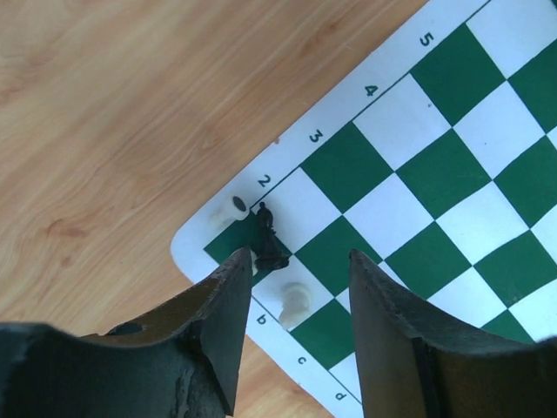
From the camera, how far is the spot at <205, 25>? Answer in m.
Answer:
0.19 m
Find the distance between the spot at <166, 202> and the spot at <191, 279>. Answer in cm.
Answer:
5 cm
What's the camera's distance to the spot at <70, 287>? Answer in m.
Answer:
0.24 m
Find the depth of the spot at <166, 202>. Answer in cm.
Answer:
22 cm
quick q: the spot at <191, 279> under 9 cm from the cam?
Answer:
No
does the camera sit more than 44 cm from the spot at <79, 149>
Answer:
No
